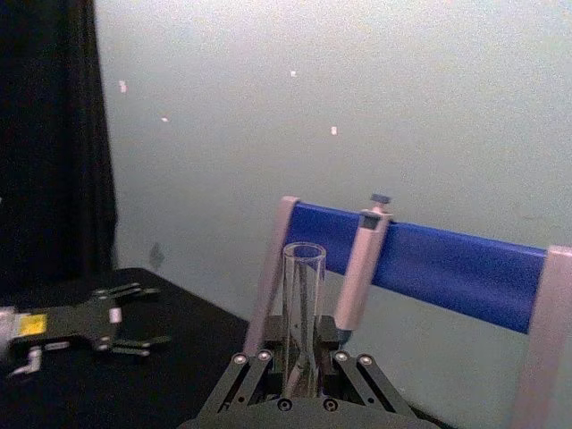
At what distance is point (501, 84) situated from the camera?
0.371m

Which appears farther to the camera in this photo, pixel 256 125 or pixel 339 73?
pixel 256 125

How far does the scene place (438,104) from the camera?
415mm

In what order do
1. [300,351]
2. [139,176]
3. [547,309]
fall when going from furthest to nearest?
[139,176]
[547,309]
[300,351]

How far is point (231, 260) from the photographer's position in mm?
701

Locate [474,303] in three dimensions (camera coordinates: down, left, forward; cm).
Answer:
(7.6, -16.4, 30.0)

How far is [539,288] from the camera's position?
0.883 feet

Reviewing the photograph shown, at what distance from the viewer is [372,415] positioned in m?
0.097

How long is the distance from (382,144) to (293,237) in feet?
0.568

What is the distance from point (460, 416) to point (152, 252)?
0.735 meters

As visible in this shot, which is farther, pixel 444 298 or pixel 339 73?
pixel 339 73

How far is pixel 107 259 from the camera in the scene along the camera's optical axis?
1007mm

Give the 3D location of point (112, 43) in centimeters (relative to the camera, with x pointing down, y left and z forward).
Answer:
(-43.1, 43.1, 87.6)

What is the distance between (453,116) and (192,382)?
49.1 cm

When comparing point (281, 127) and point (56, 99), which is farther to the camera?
point (56, 99)

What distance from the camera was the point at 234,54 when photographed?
616mm

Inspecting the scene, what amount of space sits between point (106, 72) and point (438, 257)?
0.938 meters

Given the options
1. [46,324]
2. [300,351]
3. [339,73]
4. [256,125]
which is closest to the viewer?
[300,351]

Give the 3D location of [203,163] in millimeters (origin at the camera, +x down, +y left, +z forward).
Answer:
(-105, 163, 713)

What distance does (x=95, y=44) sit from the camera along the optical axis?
0.909 m

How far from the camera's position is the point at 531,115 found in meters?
0.358

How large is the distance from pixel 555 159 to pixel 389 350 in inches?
12.37

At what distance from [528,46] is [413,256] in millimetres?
244
